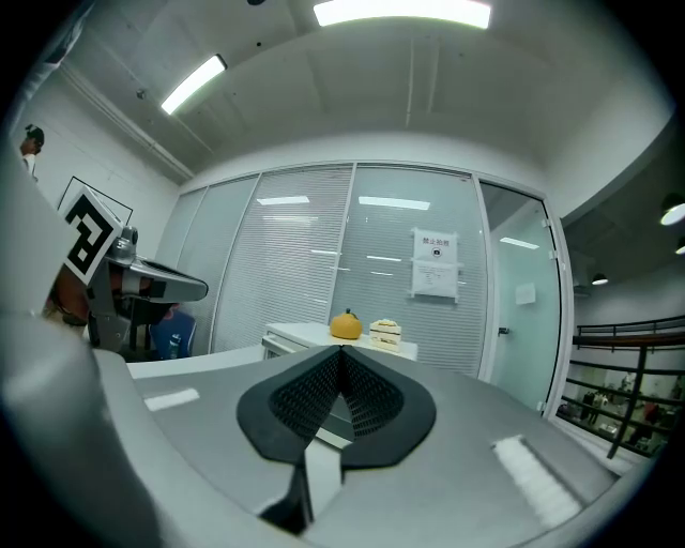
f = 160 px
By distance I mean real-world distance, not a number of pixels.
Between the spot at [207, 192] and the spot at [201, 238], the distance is 0.83 m.
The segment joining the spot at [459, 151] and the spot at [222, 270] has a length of 2.58 m.
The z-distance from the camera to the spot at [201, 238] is 1.53 m.
